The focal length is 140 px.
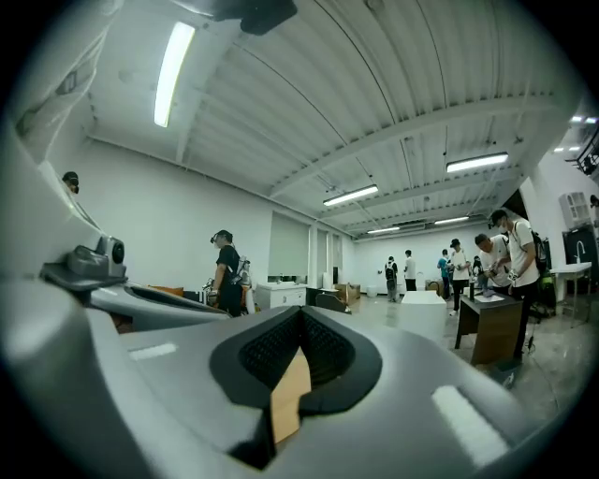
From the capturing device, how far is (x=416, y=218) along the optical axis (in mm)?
3482

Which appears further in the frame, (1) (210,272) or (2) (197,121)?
(1) (210,272)

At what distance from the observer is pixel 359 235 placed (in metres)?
4.968

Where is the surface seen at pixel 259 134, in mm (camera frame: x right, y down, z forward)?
(-585, -1437, 1672)

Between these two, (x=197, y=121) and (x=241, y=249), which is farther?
(x=241, y=249)

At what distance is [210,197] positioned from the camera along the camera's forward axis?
7.741 feet

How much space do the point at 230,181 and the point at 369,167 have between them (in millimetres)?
2577

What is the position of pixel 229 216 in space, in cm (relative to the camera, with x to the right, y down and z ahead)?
(-142.2, -41.7, 260.7)

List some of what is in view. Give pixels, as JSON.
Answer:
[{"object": "dark desk", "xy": [493, 327]}]

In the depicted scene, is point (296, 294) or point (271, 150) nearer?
point (271, 150)

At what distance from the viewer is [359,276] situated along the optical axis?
5.200 m

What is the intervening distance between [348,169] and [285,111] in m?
1.399

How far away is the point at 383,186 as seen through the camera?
259.4 cm

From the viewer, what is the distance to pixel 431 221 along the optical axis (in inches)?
139.44

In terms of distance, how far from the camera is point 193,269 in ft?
6.524

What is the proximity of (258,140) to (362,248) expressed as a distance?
497.7 cm

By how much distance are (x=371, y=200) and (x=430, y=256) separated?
3237 millimetres

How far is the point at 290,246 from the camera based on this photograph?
378.9cm
